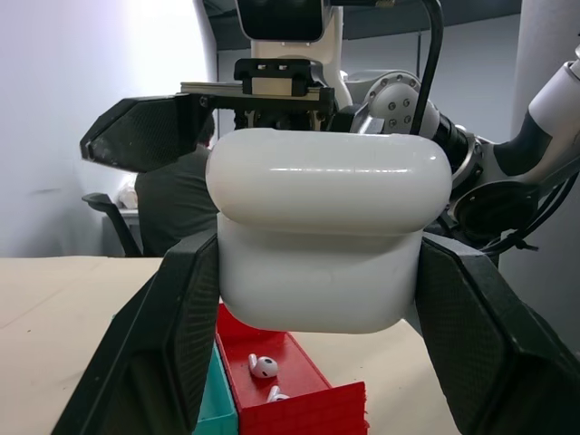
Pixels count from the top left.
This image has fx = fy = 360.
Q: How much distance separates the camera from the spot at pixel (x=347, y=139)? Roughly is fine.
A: 0.08 meters.
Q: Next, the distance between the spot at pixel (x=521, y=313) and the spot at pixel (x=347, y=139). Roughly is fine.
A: 0.05 meters.
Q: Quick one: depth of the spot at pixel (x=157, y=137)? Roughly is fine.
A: 0.14 meters.
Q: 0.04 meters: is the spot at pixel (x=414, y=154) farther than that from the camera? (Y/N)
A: Y.
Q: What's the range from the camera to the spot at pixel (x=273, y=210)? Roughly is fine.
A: 0.08 meters.
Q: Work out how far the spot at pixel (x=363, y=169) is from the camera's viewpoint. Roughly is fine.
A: 0.07 meters.
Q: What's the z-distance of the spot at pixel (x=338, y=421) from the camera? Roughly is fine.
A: 0.19 meters.
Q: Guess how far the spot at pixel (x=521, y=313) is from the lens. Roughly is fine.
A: 0.06 meters.
